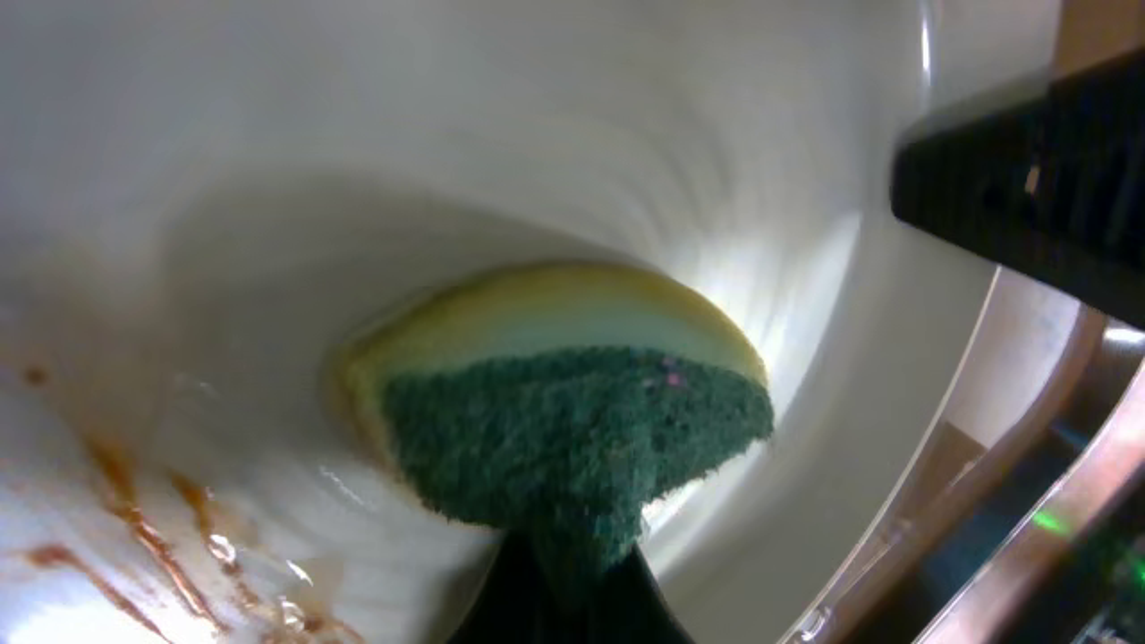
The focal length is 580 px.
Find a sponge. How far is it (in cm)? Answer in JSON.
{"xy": [555, 392], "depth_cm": 7.5}
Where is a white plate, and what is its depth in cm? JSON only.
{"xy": [283, 158], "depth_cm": 6.6}
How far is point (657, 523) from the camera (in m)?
0.130
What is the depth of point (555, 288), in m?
0.087
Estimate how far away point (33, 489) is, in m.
0.063
